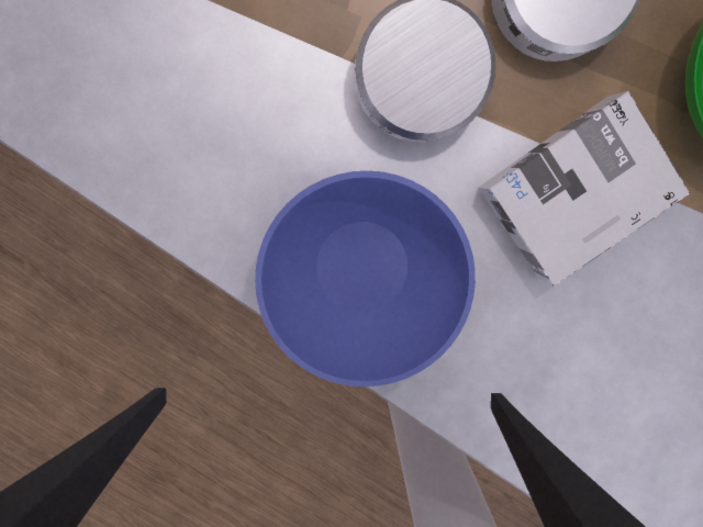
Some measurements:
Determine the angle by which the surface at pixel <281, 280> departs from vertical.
33 degrees

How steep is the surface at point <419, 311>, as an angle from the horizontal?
49 degrees

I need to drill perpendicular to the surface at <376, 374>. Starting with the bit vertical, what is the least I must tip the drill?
80 degrees

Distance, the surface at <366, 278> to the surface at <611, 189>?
167 millimetres

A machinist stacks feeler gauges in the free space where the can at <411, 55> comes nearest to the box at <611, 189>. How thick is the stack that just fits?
41 millimetres

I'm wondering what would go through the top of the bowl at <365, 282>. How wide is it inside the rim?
123 millimetres

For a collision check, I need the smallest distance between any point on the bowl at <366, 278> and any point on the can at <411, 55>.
28 millimetres

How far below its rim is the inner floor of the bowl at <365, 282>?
51 millimetres

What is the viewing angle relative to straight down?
10 degrees

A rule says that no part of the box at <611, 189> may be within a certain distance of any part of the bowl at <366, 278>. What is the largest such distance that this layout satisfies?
35 millimetres

